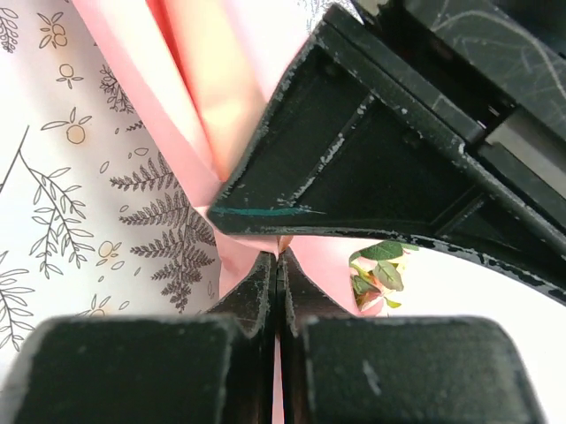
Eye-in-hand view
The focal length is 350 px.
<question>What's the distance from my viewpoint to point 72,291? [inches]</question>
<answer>The depth is 6.2 inches.</answer>
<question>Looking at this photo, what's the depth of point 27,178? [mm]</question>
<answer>I'd say 141 millimeters.</answer>
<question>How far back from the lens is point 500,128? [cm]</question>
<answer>Around 7.6 centimeters.</answer>
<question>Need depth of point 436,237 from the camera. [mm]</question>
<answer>I'd estimate 92 millimeters.</answer>
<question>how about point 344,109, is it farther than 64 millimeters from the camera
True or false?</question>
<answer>True.</answer>
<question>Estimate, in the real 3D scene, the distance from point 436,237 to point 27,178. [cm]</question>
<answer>Looks like 15.5 centimeters.</answer>
